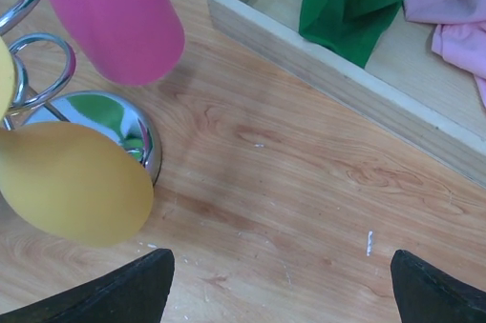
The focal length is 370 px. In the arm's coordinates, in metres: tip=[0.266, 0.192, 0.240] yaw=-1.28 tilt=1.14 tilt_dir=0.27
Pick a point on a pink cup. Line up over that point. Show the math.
Pink cup: pixel (126, 28)
Going straight down, the gripper lands at: (280, 293)
Error right in the picture ≈ -0.110 m
Error up in the picture ≈ 0.171 m
Picture right, in the arm's axes = (cos(yaw), sin(yaw)) = (cos(-1.28), sin(-1.28)) = (0.287, -0.958)
Picture up, in the arm's axes = (-sin(yaw), cos(yaw)) = (0.958, 0.287)
Move = error right × picture right + error up × picture up = -0.110 × (0.287, -0.958) + 0.171 × (0.958, 0.287) = (0.132, 0.154) m
New position = tip + move = (0.266, 0.192) + (0.132, 0.154) = (0.398, 0.346) m
Length of the move = √(0.132² + 0.154²) = 0.203 m
Lined up to begin with (within 0.02 m)? 0.203 ≥ 0.02, so no
